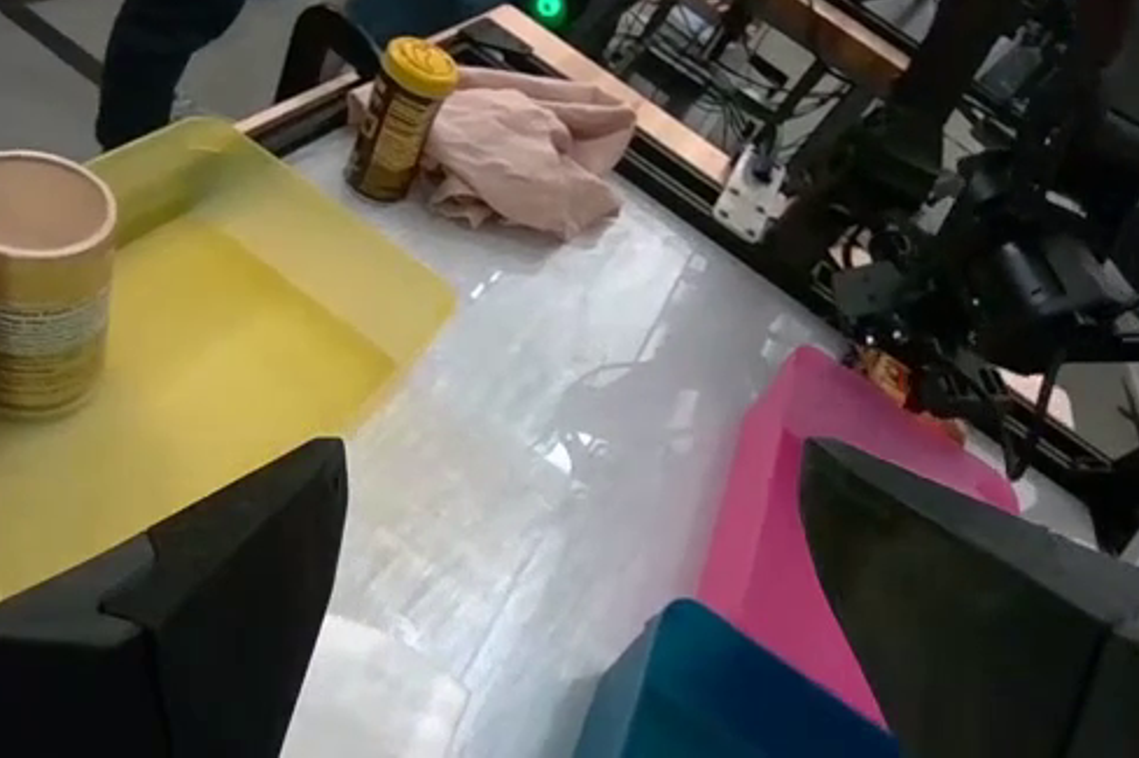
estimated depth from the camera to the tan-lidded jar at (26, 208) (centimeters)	28.8
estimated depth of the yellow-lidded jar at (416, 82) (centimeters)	47.8
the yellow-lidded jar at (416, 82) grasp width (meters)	0.042
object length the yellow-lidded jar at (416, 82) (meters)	0.114
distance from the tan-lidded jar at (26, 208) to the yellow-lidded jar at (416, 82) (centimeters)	25.5
